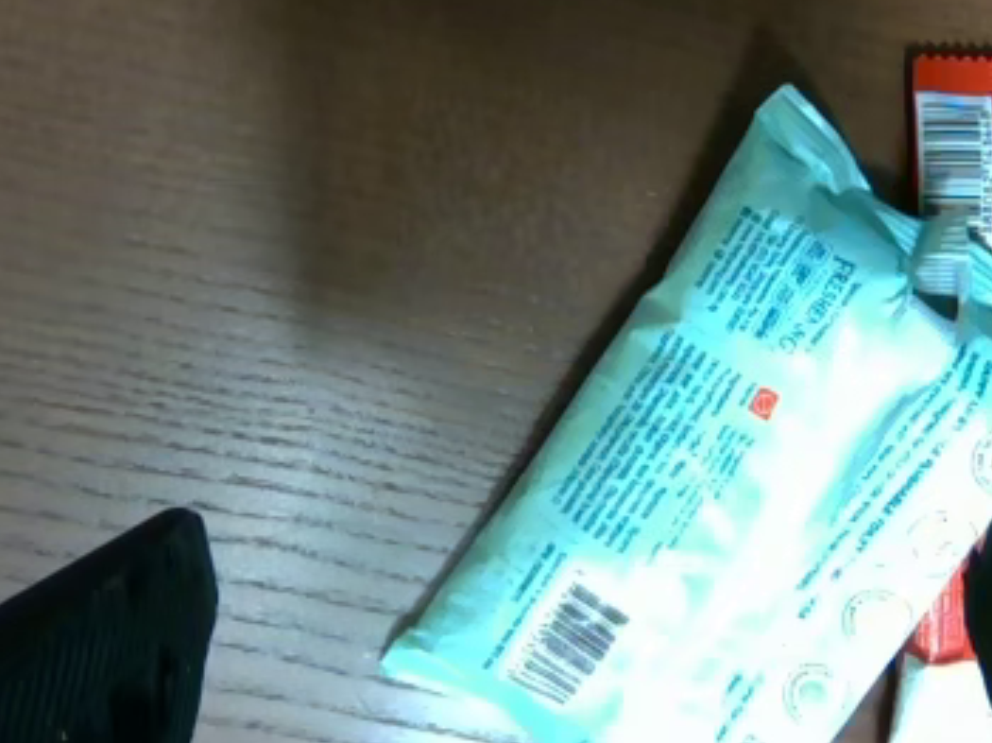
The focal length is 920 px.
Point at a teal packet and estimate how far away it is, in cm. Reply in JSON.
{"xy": [721, 548], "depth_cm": 16.5}
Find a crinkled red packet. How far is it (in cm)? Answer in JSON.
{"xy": [984, 95], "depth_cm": 18.3}
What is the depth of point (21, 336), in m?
0.17
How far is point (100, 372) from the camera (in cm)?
17.0
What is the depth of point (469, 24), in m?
0.17
